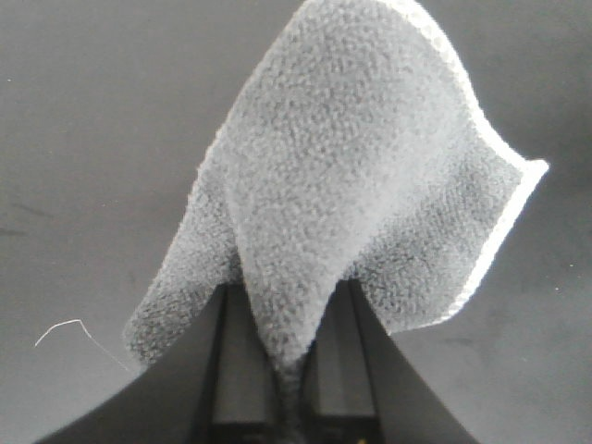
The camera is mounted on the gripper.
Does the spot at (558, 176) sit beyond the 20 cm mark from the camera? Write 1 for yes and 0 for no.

1

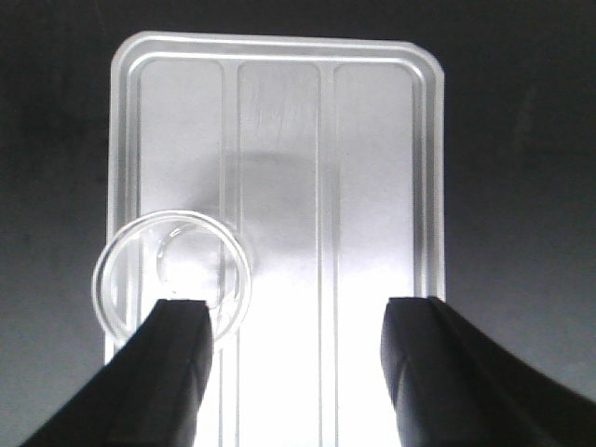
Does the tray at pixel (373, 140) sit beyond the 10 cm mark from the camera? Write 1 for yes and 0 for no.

1

